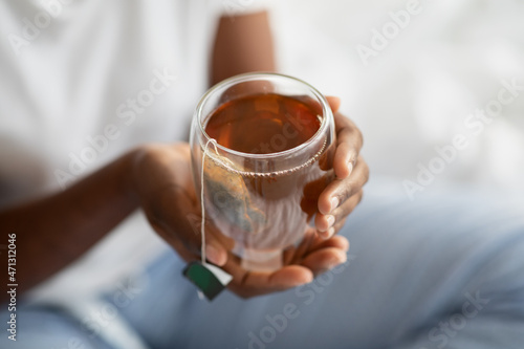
Prompt: How big is the glass mug along its longest side in cm? Roughly is fine.
Response: around 12 centimetres

Prompt: Q: distance between the glass mug seen at column 261, row 162 and the tea bag string seen at column 202, row 197 in cm? Roughly is fine.
Response: around 6 centimetres

Prompt: How wide must the gripper open to fit around the glass mug in cm? Roughly is fine.
Response: around 8 centimetres

